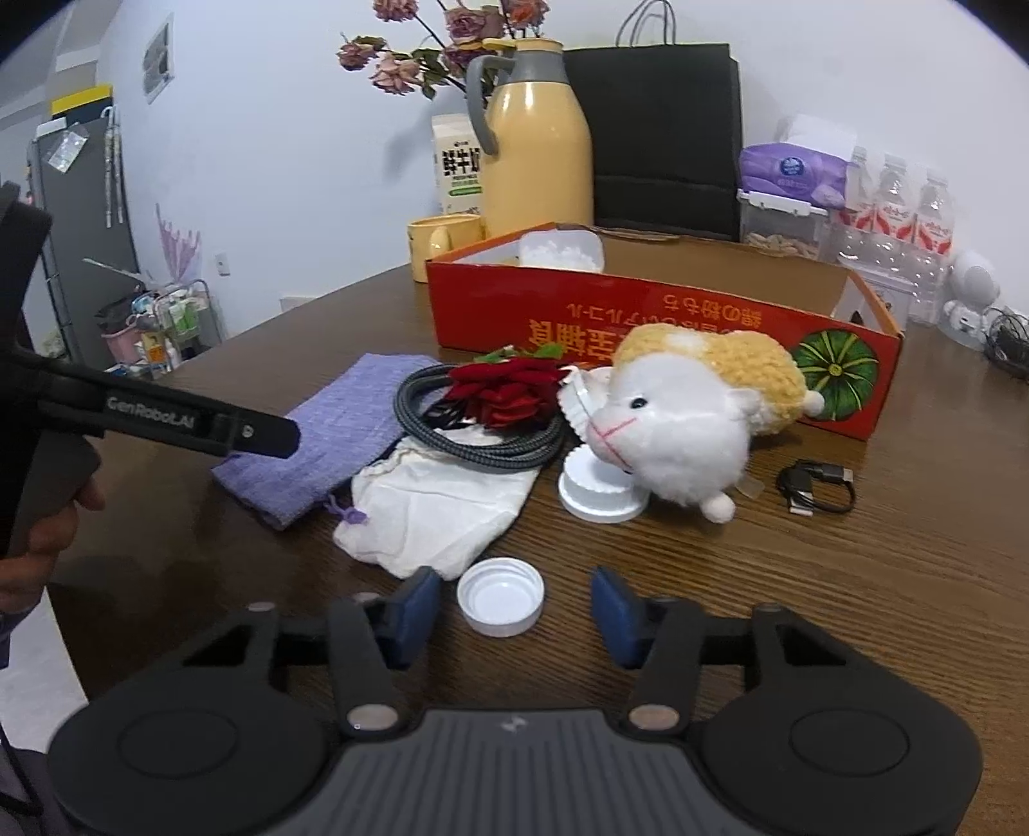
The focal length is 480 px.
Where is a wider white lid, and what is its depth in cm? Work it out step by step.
Position in the image: (599, 492)
Opposite edges: (563, 467), (633, 518)
Apparent size = √((633 - 563)² + (518 - 467)²) = 87 px
Actual size ≈ 3.7 cm
Distance from the camera = focal length × actual size / apparent size = 480 × 3.7 / 87 = 20.4 cm
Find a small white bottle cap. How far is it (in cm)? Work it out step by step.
Position in the image: (500, 605)
Opposite edges: (456, 597), (545, 597)
Apparent size = 545 - 456 = 89 px
Actual size ≈ 3.0 cm
Distance from the camera = focal length × actual size / apparent size = 480 × 3.0 / 89 = 16.2 cm
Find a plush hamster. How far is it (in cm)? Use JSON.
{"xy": [682, 418], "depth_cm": 15.8}
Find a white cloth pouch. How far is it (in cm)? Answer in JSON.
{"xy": [444, 508], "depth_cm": 19.6}
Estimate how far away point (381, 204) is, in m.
0.902
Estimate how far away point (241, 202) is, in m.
1.133
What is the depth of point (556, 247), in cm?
33.4
